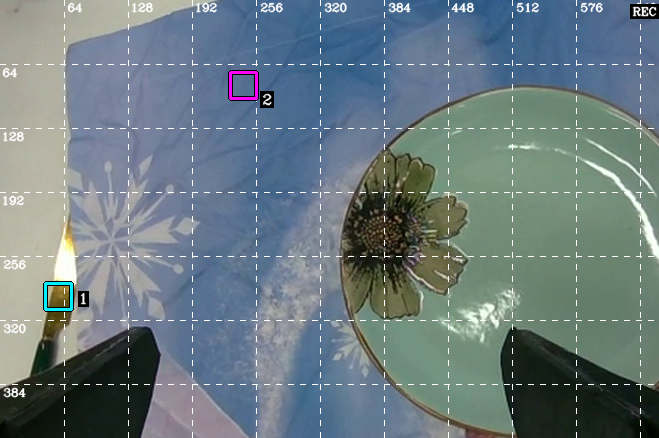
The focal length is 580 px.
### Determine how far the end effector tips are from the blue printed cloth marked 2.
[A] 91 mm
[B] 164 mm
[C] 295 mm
[C]

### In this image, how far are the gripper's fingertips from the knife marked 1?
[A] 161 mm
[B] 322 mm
[B]

